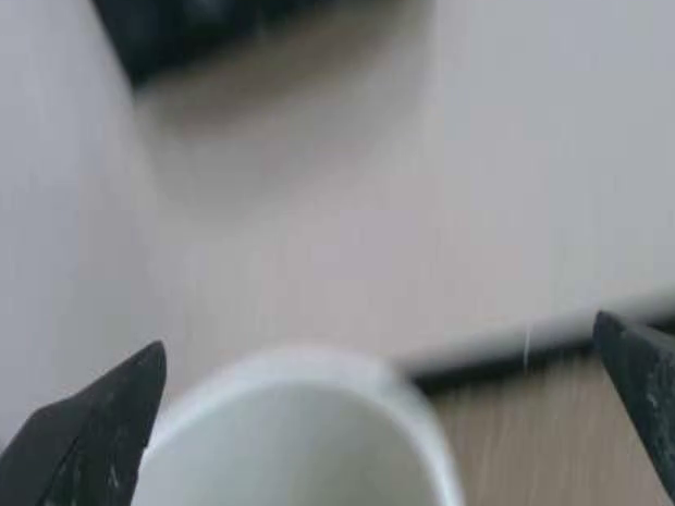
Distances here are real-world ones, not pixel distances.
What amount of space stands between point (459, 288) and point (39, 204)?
534 millimetres

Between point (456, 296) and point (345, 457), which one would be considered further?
point (456, 296)

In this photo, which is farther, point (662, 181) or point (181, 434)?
point (662, 181)

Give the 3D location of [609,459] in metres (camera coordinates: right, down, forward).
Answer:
(0.309, 0.177, 0.588)

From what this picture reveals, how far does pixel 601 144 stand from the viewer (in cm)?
61.1

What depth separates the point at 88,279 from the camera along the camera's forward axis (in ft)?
2.27

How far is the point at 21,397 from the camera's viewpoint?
79.4 cm

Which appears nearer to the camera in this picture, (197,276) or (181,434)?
(181,434)

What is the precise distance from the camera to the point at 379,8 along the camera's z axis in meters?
0.55

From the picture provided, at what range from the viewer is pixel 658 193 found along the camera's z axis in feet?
2.09

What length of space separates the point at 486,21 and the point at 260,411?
0.37 meters

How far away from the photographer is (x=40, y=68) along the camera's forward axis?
570mm

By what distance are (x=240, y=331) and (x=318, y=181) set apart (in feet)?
0.69

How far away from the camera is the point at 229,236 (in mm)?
663

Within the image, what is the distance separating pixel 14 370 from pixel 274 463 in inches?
20.33

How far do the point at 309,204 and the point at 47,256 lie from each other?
0.34 metres

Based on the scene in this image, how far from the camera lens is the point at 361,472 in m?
0.43

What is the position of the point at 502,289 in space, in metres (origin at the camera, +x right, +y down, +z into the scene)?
(0.220, 0.037, 0.703)

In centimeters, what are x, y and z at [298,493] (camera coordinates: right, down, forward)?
(-3.5, 16.5, 47.4)

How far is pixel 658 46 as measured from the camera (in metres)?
0.56

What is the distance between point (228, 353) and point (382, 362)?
22.1cm
